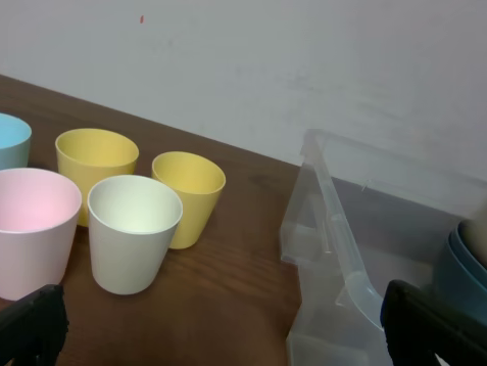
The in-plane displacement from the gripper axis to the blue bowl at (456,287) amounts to 9 in right and 7 in down.
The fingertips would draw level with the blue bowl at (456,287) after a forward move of 7 in.
